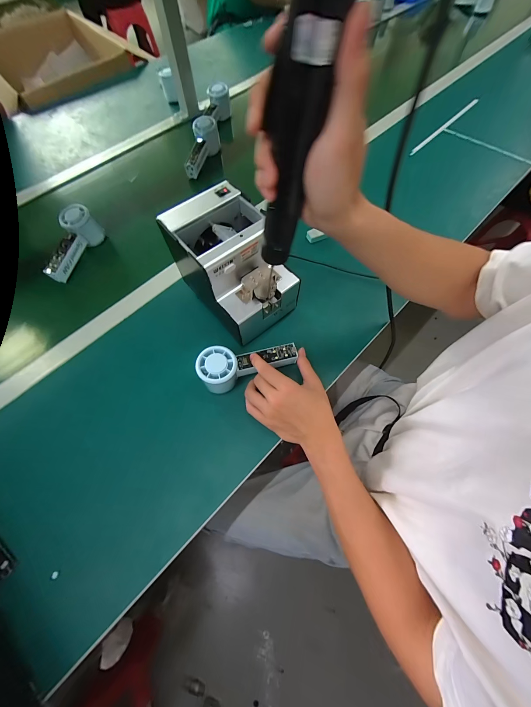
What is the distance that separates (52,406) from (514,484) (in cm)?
57.1

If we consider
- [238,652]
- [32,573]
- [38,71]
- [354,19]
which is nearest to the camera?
[354,19]

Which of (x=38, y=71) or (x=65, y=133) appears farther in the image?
(x=38, y=71)

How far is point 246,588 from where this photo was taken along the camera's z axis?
34.53 inches

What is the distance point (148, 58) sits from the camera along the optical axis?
0.901 metres

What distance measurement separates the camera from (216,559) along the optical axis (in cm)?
90.5

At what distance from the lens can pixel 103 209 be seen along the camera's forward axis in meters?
0.569

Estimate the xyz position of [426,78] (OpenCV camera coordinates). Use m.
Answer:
(0.816, -1.392, 1.284)

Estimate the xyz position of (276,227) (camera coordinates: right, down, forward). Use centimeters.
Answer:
(1.1, -12.5, 25.0)

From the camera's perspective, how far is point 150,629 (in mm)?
770

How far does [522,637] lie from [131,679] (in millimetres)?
1001

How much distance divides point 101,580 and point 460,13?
198.2cm

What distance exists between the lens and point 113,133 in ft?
2.300

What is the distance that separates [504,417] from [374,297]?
286mm

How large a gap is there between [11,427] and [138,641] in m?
0.788

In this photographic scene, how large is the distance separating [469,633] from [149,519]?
1.163ft

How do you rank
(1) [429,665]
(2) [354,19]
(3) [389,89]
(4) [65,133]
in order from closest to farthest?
(2) [354,19] → (1) [429,665] → (4) [65,133] → (3) [389,89]

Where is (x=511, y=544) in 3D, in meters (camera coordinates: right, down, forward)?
(0.163, 0.127, 0.168)

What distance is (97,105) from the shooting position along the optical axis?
753mm

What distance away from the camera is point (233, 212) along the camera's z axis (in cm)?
39.1

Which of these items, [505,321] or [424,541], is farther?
[505,321]

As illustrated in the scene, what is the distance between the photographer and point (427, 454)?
290 millimetres

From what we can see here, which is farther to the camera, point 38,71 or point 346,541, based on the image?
point 38,71
